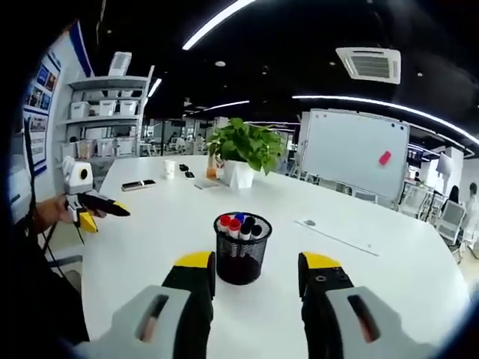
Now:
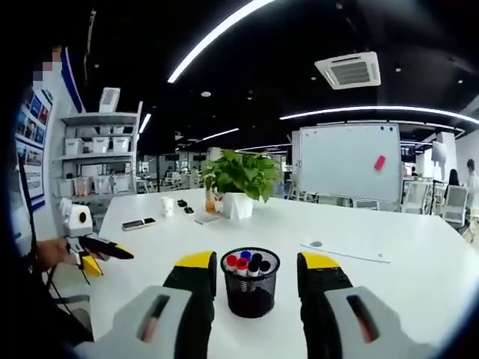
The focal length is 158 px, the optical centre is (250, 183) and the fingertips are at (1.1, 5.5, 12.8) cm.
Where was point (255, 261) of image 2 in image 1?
[247, 224]
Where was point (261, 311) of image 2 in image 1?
[249, 278]
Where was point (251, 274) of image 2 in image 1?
[242, 237]
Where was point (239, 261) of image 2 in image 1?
[232, 222]
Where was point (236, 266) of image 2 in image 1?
[229, 227]
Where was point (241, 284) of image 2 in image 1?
[231, 246]
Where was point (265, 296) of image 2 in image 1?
[253, 263]
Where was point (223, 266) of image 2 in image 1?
[216, 227]
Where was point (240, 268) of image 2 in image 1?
[232, 229]
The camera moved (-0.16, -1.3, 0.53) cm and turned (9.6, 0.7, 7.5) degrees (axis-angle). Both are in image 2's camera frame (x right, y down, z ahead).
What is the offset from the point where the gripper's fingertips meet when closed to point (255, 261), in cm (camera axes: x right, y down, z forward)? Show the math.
Match in image 1: (247, 224)
Lens distortion: small
Corrected for the turn = (247, 224) rotated by (-9.6, -0.7, -7.5) degrees = (252, 254)
Shift in y = 254 - 261 = -7 px, too small to triangulate
Estimated depth ≈ 17.7 cm
Right of the camera ≈ 0.6 cm
Down from the camera ≈ 9.5 cm
From the fingertips = (right, down, depth) - fingertips = (0.6, 9.5, 17.7) - (1.1, 5.5, 12.8) = (-0.5, 4.0, 4.9) cm
Is that point where the fingertips would close? no
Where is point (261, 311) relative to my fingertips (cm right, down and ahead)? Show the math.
Match in image 1: (249, 278)
Lens distortion: too large to triangulate
Estimated depth ≈ 19.1 cm
Right of the camera ≈ 1.8 cm
Down from the camera ≈ 20.5 cm
From the fingertips = (right, down, depth) - fingertips = (1.8, 20.5, 19.1) - (1.1, 5.5, 12.8) = (0.7, 15.0, 6.3) cm
Is that point where the fingertips would close? no
